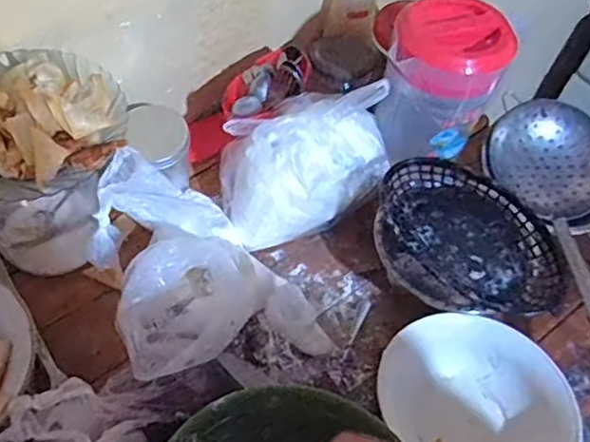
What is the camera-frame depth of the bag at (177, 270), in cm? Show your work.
Edge pixels: (124, 147), (206, 362)
Physical size across the view ≈ 25.4 cm
Size in the image = √((206 − 124)² + (362 − 147)²) = 230 px
Focal length ≈ 620 px
Depth = focal length × physical size / size in the image = 620 × 25.4 / 230 = 68.5 cm
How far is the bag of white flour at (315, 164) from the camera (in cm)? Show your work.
Edge pixels: (385, 80), (246, 247)
Physical size across the view ≈ 25.9 cm
Size in the image = √((385 − 246)² + (247 − 80)²) = 217 px
Depth = focal length × physical size / size in the image = 620 × 25.9 / 217 = 74.0 cm
